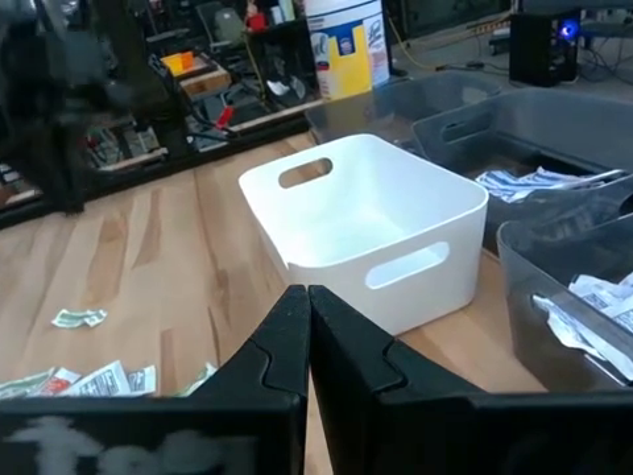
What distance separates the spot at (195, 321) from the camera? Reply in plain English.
I'd say 35.3 cm.
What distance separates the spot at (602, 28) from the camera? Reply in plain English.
I'd say 333.4 cm.
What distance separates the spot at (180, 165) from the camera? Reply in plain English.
I'd say 69.9 cm.
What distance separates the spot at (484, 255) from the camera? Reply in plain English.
I'd say 35.4 cm.
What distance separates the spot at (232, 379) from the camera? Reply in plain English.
I'd say 6.0 cm.
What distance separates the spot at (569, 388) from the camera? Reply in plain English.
I'd say 22.3 cm.
